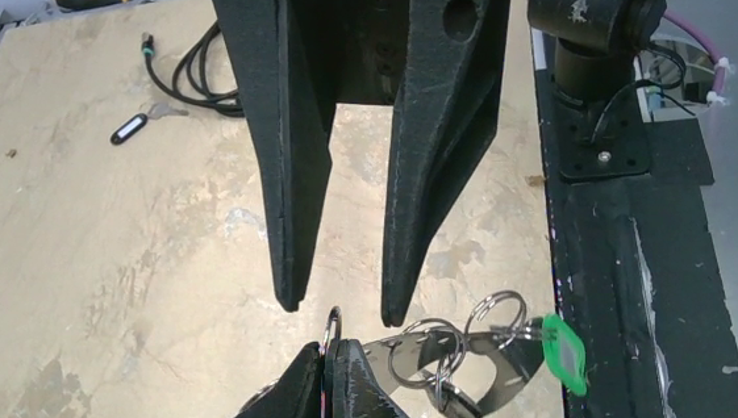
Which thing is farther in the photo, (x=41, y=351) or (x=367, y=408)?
(x=41, y=351)

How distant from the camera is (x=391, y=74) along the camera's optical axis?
18.1 centimetres

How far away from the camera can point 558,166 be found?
1.563ft

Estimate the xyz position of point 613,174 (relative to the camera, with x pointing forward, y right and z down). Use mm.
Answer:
(456, 196, -27)

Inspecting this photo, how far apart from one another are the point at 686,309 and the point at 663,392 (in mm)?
62

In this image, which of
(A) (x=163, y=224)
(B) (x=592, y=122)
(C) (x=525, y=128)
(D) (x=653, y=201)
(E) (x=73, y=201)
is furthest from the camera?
(E) (x=73, y=201)

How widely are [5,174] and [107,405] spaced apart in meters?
0.341

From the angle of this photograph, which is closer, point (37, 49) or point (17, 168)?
point (17, 168)

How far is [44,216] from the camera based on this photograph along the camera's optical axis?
59.6 centimetres

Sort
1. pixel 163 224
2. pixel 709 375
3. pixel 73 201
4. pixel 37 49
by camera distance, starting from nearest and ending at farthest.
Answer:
pixel 709 375 < pixel 163 224 < pixel 73 201 < pixel 37 49

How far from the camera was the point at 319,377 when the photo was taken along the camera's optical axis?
124 millimetres

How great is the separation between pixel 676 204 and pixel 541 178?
105 millimetres

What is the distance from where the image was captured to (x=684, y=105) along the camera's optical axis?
0.476m

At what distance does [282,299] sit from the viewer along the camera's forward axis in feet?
0.502

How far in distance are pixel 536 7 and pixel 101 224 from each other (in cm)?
44.9

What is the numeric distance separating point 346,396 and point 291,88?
76mm

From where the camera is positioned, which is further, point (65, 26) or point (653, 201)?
point (65, 26)

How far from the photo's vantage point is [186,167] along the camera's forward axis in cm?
58.4

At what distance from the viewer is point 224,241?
0.523m

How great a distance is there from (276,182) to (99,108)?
60.8 centimetres

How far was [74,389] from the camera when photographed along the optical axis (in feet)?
1.559

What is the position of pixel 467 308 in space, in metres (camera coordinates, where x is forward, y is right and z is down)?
(0.434, 0.076, 0.077)

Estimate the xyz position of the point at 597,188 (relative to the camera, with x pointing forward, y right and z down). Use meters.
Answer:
(0.458, 0.184, -0.016)
